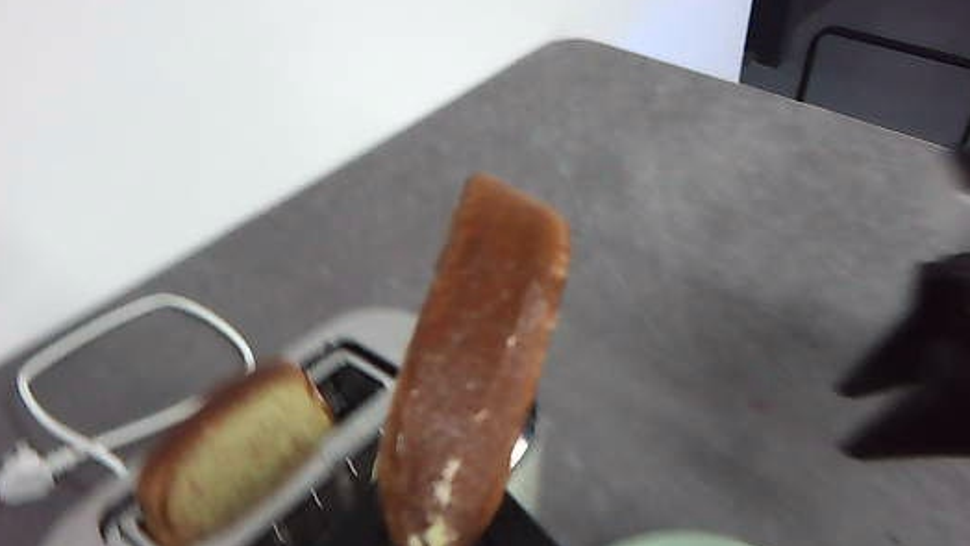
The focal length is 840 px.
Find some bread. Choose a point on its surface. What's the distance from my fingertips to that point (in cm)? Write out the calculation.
Where the fingertips would meet: at (442, 491), depth ≈ 12.3 cm
Bread: at (267, 419), depth ≈ 41.7 cm
Ahead = object depth - fingertip depth = 41.7 - 12.3 = 29.4 cm
Right of the fingertips ≈ -8.5 cm
Down from the fingertips ≈ 3.5 cm
Straight-line distance = sqrt(ahead^2 + right^2 + down^2) = sqrt(29.4^2 + (-8.5)^2 + 3.5^2) = 30.8 cm
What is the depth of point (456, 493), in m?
0.09
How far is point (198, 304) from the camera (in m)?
0.81
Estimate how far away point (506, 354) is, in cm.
9.2
